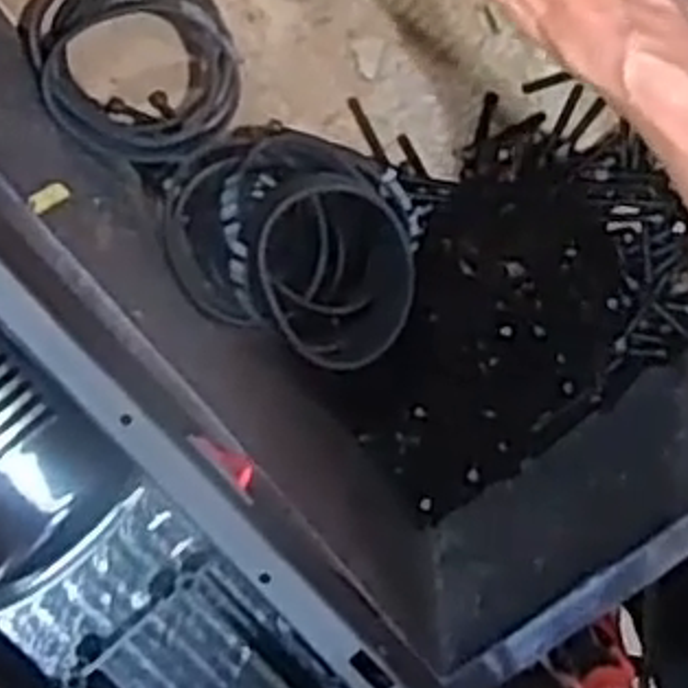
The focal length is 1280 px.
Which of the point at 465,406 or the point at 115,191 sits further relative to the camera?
the point at 465,406

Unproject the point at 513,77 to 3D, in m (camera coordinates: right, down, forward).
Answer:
(0.094, -0.146, 0.696)

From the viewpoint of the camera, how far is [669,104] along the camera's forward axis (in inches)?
19.15

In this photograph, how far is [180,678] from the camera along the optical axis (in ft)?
1.49

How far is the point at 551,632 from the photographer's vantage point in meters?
0.62

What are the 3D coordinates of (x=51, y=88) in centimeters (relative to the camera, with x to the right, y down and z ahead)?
(-15.3, -13.2, 65.5)

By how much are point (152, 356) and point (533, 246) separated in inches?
9.72

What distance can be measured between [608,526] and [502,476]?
0.10 metres

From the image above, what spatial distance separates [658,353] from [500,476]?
111 mm

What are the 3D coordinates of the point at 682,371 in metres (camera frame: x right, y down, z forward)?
(0.184, 0.014, 0.712)

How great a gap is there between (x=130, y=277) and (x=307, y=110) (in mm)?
157

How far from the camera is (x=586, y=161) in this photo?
70.6cm

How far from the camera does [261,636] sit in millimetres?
452

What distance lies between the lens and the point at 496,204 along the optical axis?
28.25 inches

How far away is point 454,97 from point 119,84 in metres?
0.19

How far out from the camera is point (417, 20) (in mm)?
682

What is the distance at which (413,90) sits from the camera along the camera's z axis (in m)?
0.70

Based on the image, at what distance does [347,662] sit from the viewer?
41.4 cm

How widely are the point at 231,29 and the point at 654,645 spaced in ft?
1.68
